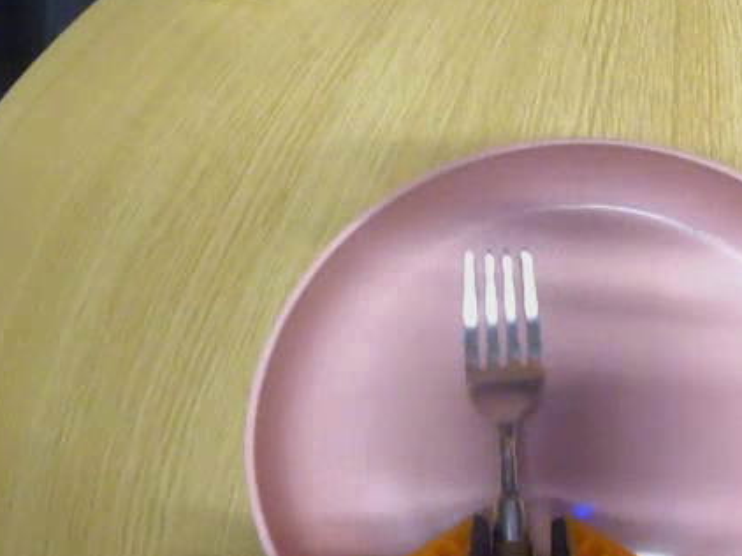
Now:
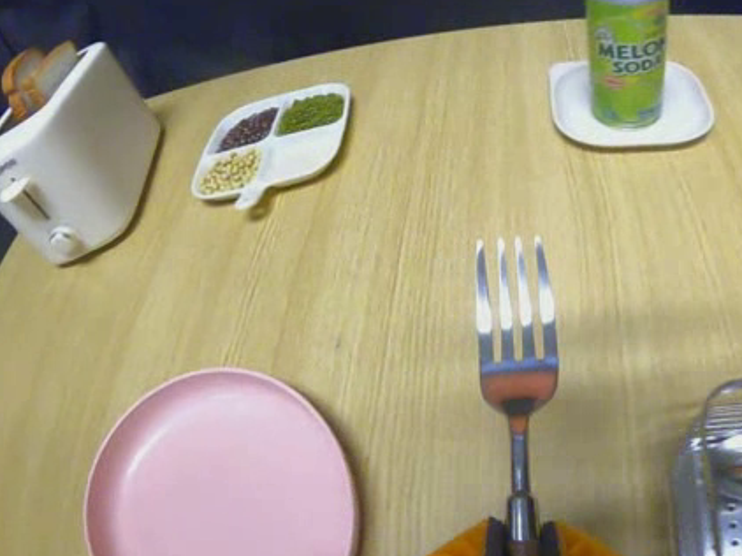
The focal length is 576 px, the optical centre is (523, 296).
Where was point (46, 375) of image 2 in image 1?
[154, 130]
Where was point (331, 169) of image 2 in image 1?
out of view
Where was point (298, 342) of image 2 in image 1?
[708, 139]
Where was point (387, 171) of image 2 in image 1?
out of view
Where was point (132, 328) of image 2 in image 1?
[354, 72]
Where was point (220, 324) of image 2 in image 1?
[548, 90]
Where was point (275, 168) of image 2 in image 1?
out of view
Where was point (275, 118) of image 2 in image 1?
out of view
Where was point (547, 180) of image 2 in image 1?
out of view
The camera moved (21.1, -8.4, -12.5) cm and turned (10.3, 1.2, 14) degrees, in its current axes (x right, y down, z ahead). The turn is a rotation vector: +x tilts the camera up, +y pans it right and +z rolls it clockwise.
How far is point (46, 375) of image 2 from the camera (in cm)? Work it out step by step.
In image 1: (154, 130)
Lens distortion: too large to triangulate
Depth by eye ≈ 37.4 cm
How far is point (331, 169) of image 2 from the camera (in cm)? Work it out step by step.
In image 1: out of view, so can't triangulate
Depth by eye ≈ 47.8 cm
